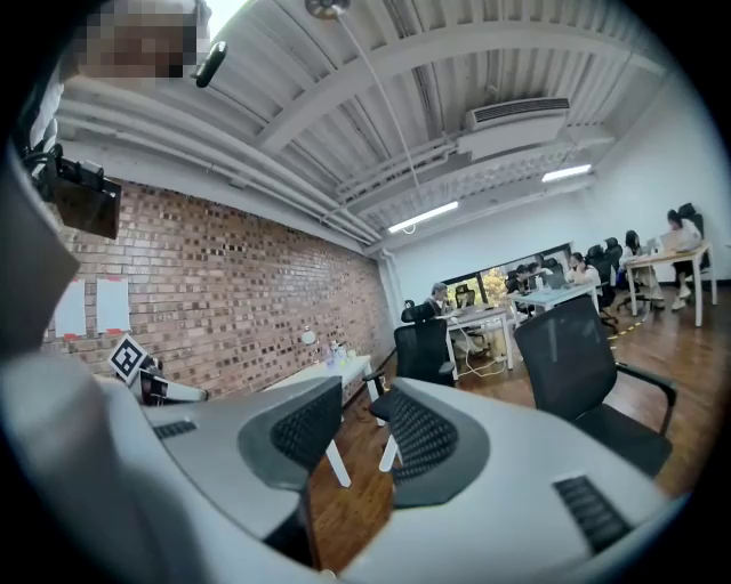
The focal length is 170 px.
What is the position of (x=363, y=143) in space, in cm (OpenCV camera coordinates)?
(-2.1, -167.9, 162.8)

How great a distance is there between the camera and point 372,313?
3356mm

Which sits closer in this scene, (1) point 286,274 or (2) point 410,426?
(2) point 410,426

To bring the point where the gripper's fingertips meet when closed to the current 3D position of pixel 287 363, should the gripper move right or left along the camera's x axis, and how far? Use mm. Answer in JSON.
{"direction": "left", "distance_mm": 716}

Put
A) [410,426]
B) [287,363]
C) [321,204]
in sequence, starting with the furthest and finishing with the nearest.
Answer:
[321,204] > [287,363] > [410,426]

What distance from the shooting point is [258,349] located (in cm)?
123.6

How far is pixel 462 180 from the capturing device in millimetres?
2674

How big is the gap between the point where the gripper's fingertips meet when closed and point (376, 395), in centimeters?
167.5

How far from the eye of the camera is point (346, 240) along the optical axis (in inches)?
127.31

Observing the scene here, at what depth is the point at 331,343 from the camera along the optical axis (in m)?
2.05

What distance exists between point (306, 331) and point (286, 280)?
23.19 inches

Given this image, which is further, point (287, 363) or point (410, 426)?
point (287, 363)

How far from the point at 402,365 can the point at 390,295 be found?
2.89 m

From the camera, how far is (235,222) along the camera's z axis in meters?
1.31

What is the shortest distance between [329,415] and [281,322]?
164.1cm

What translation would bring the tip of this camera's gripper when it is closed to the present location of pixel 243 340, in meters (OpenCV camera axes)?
(-0.942, 0.351, 1.040)

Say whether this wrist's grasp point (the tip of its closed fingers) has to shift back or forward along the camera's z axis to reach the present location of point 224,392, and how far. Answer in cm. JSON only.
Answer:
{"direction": "forward", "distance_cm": 77.5}

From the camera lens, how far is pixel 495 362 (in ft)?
6.39

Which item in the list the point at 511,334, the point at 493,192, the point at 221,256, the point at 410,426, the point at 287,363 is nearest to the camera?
the point at 410,426

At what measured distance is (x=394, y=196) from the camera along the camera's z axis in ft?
7.71

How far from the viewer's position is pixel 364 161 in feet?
6.27

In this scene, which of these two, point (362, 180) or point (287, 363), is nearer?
point (287, 363)

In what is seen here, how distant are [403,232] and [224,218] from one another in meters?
3.17

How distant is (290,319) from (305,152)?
1852 mm

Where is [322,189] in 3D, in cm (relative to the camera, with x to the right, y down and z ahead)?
(-61.3, -141.4, 221.6)

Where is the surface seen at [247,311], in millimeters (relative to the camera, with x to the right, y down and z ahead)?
(-970, 190, 1242)

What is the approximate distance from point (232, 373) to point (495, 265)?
179.83 inches
